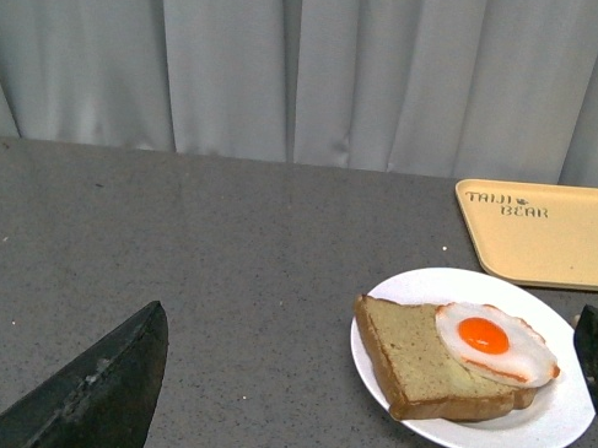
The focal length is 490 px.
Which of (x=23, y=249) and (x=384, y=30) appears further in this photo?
(x=384, y=30)

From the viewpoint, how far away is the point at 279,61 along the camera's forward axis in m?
0.679

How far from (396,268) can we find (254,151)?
1.058ft

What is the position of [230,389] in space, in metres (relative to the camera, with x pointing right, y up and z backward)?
(-0.055, -0.134, -0.398)

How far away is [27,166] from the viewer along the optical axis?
733 mm

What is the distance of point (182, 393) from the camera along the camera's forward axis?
0.394m

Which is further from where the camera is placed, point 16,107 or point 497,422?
point 16,107

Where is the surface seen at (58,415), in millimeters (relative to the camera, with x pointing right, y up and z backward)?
(-33, -26, -67)

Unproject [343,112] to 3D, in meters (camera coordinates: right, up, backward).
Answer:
(0.064, 0.160, -0.704)

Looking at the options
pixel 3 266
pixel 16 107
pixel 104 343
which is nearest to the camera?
pixel 104 343

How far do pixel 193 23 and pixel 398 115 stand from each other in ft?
1.012

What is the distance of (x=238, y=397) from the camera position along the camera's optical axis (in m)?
0.392

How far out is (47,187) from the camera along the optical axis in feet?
2.229

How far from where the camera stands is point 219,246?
0.572 m

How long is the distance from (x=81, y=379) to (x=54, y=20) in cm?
76.0

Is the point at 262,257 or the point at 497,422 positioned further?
the point at 262,257

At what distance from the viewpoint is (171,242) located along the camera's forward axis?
1.885 ft

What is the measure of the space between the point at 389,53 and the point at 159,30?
32.3 cm

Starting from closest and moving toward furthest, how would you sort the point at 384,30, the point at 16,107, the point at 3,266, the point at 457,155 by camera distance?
the point at 3,266 < the point at 384,30 < the point at 457,155 < the point at 16,107

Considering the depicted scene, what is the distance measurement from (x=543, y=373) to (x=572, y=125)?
44.0 cm

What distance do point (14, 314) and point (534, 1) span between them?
0.676 metres

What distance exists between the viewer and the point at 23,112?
0.790 metres

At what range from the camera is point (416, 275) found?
48.0 centimetres
